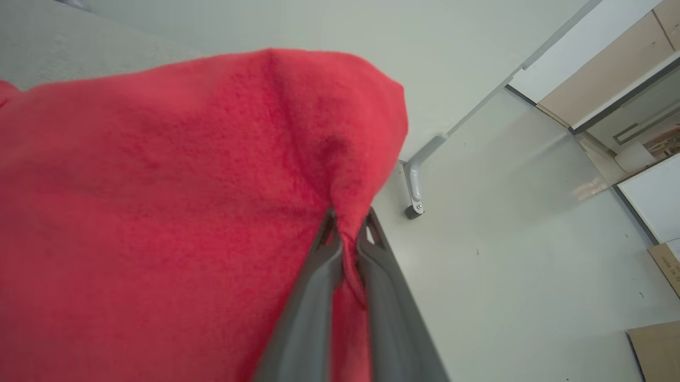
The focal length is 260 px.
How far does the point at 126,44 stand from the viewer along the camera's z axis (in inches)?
10.24

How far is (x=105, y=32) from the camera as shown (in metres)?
0.255

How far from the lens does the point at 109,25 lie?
26.4 cm

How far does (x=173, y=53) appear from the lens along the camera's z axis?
11.36 inches

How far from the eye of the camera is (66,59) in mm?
215

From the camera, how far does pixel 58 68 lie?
0.207 metres

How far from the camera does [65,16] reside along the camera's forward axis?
0.791 feet
